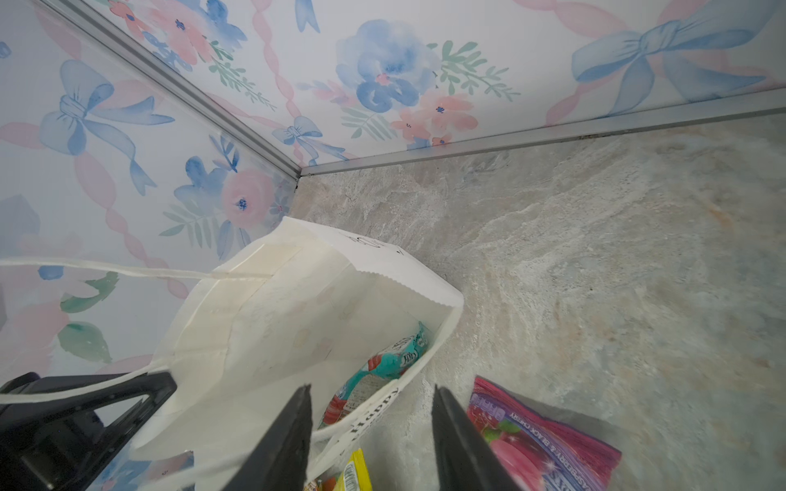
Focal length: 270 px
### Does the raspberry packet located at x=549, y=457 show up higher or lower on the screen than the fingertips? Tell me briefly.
In the picture, the raspberry packet located at x=549, y=457 appears lower than the fingertips.

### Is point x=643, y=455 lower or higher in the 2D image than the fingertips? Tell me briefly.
In the 2D image, point x=643, y=455 appears lower than the fingertips.

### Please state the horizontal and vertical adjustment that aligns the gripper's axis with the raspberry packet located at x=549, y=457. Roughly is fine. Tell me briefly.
That's 6 inches right and 7 inches down.

